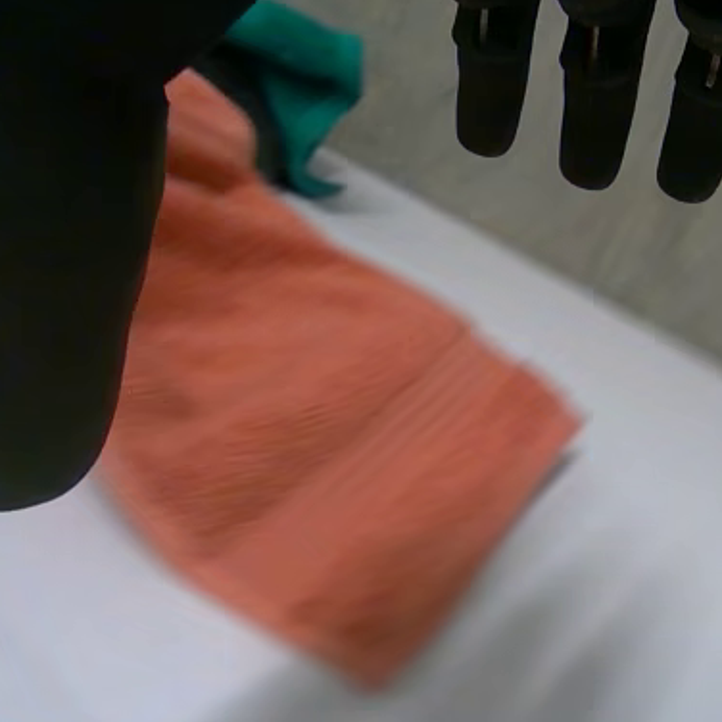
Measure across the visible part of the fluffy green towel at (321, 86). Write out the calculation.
Physical size ~ 7.1 cm
Edges: (270, 108), (362, 69)
Apparent size = sqrt((362 - 270)**2 + (108 - 69)**2) = 100 px
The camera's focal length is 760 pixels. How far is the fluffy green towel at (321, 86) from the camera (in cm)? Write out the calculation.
Distance from the camera = focal length * physical size / apparent size = 760 * 7.1 / 100 = 54.0 cm
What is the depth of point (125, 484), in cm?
25.4
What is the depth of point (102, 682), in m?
0.194
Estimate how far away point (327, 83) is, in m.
0.524
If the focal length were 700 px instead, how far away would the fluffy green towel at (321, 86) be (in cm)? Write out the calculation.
Distance from the camera = focal length * physical size / apparent size = 700 * 7.1 / 100 = 49.7 cm
